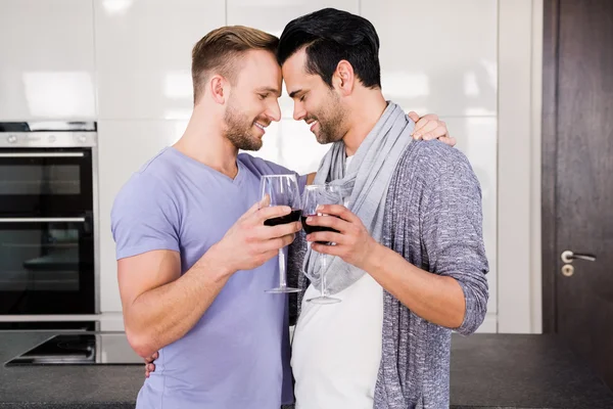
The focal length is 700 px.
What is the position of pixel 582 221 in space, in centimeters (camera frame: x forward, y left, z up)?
(346, -136, -8)

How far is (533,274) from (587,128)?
0.76 meters

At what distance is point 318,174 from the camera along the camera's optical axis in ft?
6.13

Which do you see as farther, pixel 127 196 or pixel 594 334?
pixel 594 334

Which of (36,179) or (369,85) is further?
(36,179)

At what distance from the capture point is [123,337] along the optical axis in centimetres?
239

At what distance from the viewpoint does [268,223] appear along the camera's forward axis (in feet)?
4.42

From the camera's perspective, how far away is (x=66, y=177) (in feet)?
11.6

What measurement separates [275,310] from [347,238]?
45cm

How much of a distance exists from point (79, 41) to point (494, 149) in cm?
213

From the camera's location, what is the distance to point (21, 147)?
3561 millimetres

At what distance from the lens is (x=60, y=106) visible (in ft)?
11.6

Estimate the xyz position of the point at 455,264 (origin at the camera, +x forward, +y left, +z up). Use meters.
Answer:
(1.42, -0.30, -0.12)

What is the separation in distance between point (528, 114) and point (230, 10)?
1.55 metres

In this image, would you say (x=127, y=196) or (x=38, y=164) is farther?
(x=38, y=164)

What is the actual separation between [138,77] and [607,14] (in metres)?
2.31

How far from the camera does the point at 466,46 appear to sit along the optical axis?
3.42m

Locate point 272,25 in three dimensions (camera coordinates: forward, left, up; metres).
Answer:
(3.45, 0.17, 0.88)

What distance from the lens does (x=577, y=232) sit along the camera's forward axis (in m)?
3.47

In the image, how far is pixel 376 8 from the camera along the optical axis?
3418mm

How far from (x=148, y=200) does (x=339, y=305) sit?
19.9 inches
